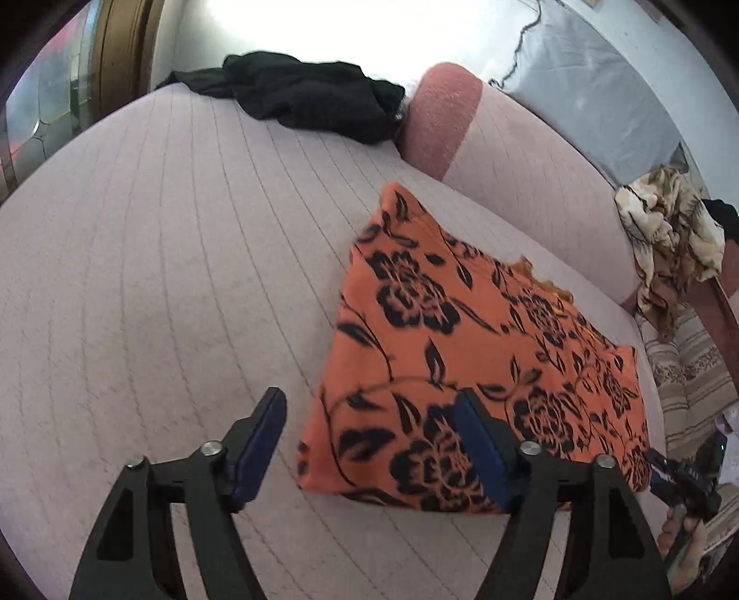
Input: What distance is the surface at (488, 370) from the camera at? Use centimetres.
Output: I'd estimate 19.3cm.
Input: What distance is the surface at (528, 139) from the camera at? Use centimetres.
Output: The camera is 38.9cm from the surface at (528, 139).
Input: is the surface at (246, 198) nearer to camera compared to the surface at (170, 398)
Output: no
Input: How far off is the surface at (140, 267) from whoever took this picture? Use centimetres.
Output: The camera is 15.6cm from the surface at (140, 267).
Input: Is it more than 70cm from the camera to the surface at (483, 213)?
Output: no
